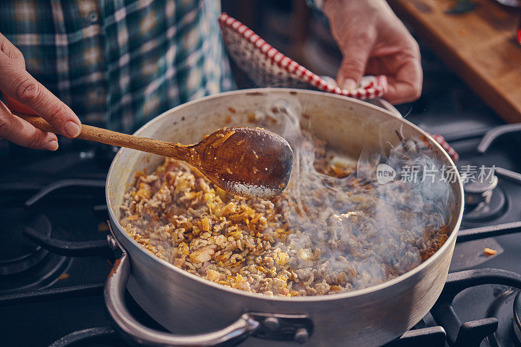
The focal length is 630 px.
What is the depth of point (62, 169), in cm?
60.9
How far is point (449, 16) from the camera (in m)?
0.82
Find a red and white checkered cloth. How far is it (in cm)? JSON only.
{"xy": [291, 71], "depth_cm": 61.2}
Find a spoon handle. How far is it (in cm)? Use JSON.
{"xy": [117, 138], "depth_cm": 49.0}
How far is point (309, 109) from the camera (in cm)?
61.2
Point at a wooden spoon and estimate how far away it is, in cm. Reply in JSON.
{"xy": [213, 155], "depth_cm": 51.2}
